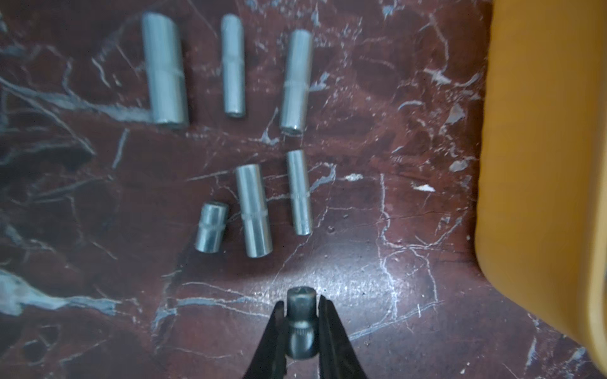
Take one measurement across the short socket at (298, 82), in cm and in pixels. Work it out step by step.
Actual size ≈ 1.3 cm
Opposite edges: (284, 81), (309, 83)
Apparent size = sqrt((309 - 284)^2 + (83 - 81)^2) = 25 px
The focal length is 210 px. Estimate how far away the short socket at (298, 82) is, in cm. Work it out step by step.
Distance from the camera = focal length * actual size / apparent size = 210 * 1.3 / 25 = 10.9 cm
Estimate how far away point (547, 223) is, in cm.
9.4
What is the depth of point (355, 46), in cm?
12.9
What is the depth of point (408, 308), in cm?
14.6
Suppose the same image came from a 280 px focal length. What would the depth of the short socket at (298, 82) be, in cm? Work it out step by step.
Distance from the camera = focal length * actual size / apparent size = 280 * 1.3 / 25 = 14.6 cm
